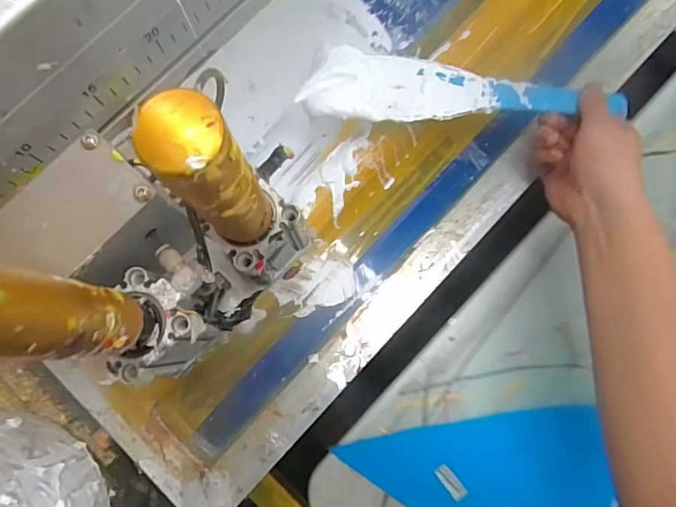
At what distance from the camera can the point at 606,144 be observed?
1.341ft

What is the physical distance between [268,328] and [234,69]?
0.929 ft

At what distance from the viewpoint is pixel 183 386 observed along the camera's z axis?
48.5 centimetres

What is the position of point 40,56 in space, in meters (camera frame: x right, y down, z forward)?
(-0.150, -0.100, 0.252)

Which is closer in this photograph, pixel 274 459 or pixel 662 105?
pixel 274 459

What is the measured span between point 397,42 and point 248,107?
0.18m

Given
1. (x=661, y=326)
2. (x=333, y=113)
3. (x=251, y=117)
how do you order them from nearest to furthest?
1. (x=661, y=326)
2. (x=333, y=113)
3. (x=251, y=117)

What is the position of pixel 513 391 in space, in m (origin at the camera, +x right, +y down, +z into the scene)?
(0.178, 0.140, 0.504)

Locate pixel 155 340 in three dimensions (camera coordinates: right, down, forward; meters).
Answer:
(-0.093, 0.045, 0.256)

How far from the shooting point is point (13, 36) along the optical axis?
0.765 feet

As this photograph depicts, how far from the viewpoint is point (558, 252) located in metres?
0.52

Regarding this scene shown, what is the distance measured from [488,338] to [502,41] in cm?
32.2

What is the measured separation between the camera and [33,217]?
0.812ft

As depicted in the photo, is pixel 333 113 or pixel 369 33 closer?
pixel 333 113

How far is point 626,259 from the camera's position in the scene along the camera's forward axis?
1.217 ft

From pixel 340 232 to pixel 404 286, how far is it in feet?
0.28

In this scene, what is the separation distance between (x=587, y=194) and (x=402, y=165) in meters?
0.19

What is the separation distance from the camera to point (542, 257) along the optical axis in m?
0.53

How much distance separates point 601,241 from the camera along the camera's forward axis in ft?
1.28

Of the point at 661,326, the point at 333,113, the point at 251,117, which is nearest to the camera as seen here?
the point at 661,326

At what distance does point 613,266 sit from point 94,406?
1.494ft

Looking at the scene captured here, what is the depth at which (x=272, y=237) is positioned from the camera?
26.5 cm

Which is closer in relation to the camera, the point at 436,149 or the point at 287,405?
the point at 287,405
